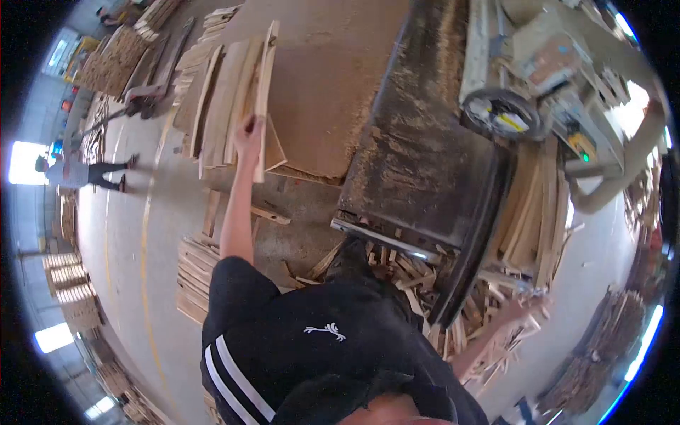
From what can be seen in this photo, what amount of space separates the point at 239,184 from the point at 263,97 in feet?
0.760

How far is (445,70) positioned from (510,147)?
0.332 meters

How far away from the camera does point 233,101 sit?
0.544 m

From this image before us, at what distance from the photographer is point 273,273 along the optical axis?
1.398 m

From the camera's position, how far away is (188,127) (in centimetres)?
64.1

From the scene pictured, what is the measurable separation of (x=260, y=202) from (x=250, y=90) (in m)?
0.967

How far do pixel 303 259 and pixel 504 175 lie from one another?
1327 millimetres

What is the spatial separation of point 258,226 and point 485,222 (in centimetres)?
146.3

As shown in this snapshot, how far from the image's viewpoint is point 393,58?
0.584 m

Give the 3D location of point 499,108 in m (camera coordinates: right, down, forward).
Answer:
(0.380, -0.234, 0.396)

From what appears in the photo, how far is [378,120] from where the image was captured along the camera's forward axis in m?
0.593

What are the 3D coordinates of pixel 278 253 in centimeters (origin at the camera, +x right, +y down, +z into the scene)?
(-47.1, 35.0, 147.2)

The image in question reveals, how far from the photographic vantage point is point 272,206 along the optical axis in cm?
144.8

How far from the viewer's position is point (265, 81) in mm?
465

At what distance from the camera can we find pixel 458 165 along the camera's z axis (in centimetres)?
58.0

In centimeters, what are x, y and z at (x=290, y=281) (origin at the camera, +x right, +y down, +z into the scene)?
(-36.3, 51.6, 135.8)

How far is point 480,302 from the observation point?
87.0 centimetres

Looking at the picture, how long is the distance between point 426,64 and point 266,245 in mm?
1458
